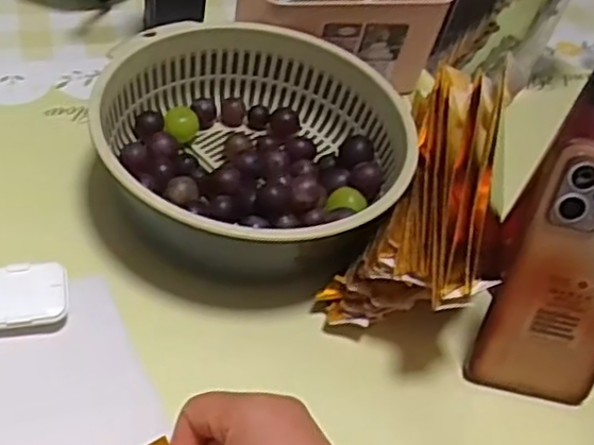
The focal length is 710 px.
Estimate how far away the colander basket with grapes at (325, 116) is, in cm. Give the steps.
Opposite edges: (90, 139), (416, 139)
Physical span ≈ 24.1 cm
Span in the image = 416 - 90 = 326 px
Depth = focal length × physical span / span in the image = 710 × 24.1 / 326 = 52.5 cm
